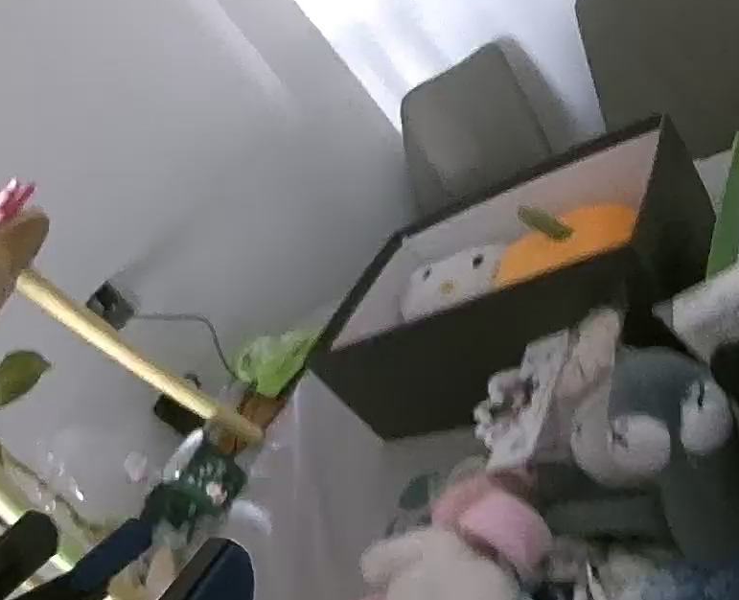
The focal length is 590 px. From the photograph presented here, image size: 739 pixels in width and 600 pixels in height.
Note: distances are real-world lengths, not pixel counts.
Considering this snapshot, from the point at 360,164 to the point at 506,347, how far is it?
121.2cm

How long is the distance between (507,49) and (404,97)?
0.307 metres

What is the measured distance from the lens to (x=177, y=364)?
1128mm

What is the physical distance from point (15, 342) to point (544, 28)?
4.173 feet

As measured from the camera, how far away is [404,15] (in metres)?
1.401

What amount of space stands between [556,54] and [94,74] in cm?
103.5

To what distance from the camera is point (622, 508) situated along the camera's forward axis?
0.246 m

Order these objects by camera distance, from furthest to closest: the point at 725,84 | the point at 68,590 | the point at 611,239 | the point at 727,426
the point at 725,84 > the point at 611,239 > the point at 68,590 > the point at 727,426

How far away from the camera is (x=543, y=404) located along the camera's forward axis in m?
0.320

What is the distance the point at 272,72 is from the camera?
4.647ft

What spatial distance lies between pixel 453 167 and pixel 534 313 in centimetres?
113.2

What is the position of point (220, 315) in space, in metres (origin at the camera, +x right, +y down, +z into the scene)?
(-0.310, 0.027, 1.211)

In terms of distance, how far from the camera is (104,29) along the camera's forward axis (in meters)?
1.148

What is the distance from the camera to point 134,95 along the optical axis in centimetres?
118.0

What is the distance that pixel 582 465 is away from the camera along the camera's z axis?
28.3 cm

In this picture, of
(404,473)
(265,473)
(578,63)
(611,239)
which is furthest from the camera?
(578,63)

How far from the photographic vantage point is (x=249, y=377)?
0.935 m

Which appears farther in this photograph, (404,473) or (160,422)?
(160,422)

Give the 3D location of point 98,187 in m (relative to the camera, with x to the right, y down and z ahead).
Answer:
(-0.553, -0.234, 1.097)

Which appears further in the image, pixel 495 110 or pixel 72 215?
pixel 495 110

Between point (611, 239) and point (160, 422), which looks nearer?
point (611, 239)

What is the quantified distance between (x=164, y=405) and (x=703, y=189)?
958 mm

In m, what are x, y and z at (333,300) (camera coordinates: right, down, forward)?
(-0.085, 0.000, 1.386)
